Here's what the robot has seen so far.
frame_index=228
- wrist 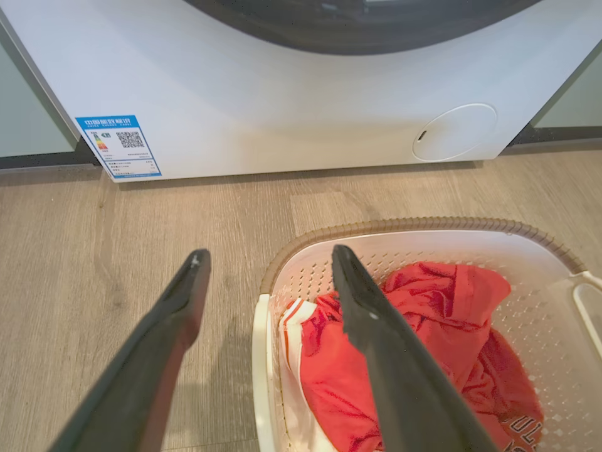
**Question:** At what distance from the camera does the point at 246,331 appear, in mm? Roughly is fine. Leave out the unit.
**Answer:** 371

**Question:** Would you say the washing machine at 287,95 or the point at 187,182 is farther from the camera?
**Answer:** point at 187,182

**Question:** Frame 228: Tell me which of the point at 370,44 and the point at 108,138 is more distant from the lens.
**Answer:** point at 108,138

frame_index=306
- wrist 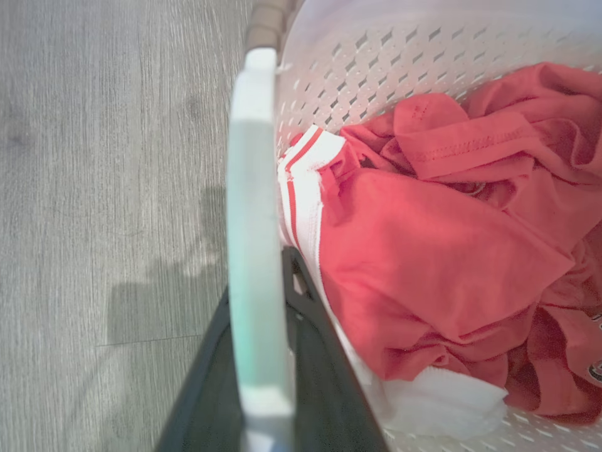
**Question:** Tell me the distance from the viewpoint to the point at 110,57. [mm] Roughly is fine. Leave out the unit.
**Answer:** 235

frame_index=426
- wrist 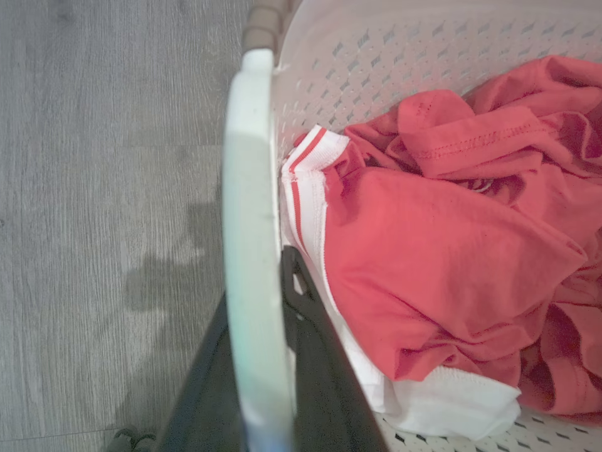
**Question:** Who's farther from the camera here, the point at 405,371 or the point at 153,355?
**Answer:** point at 153,355

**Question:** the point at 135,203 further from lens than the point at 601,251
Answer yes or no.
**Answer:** Yes.

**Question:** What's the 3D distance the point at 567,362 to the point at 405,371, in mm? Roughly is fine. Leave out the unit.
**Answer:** 91

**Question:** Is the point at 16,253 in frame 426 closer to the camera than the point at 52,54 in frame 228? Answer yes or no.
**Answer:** No.

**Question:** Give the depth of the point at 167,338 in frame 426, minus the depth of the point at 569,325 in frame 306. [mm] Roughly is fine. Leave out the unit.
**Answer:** 152

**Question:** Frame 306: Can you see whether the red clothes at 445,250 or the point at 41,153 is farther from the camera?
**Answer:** point at 41,153

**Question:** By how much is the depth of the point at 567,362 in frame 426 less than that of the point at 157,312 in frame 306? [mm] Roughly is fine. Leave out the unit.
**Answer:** 53

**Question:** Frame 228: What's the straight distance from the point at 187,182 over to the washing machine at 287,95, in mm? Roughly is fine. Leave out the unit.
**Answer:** 226

